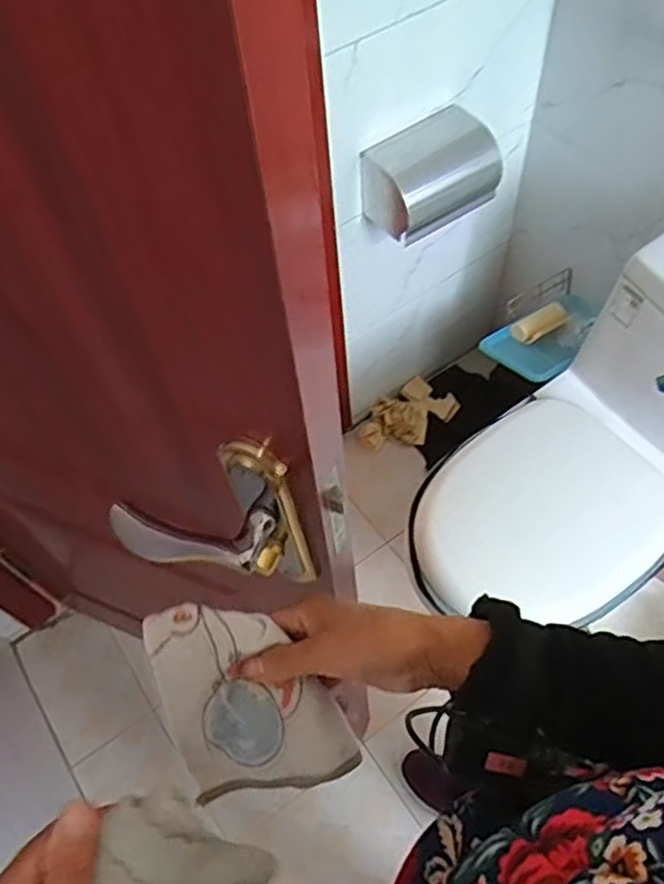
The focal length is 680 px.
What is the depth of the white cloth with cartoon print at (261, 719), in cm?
44.2
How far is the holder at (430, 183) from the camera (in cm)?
110.7
